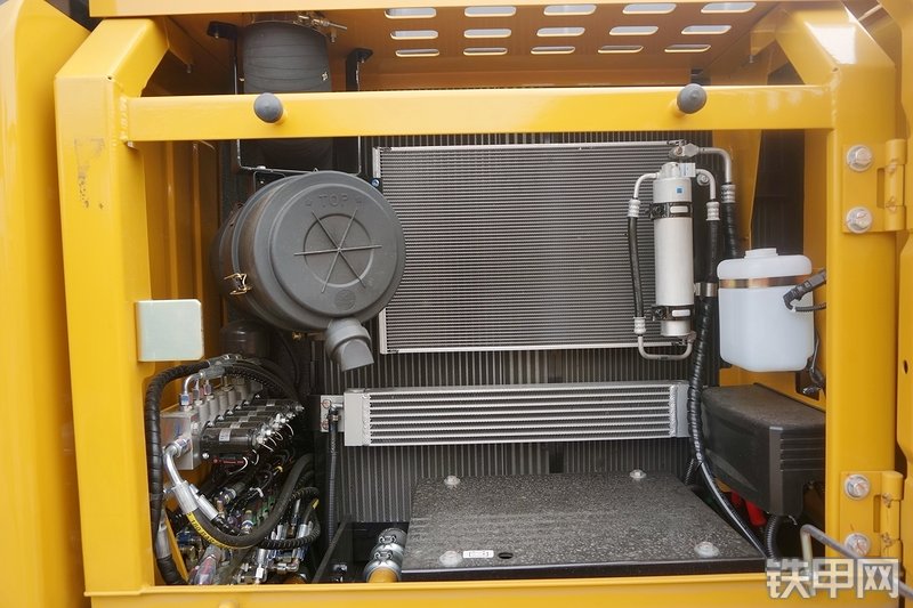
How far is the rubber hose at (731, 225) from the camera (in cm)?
105.5
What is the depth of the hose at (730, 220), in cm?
105.5
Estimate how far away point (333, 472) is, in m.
1.010
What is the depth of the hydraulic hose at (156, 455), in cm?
87.0
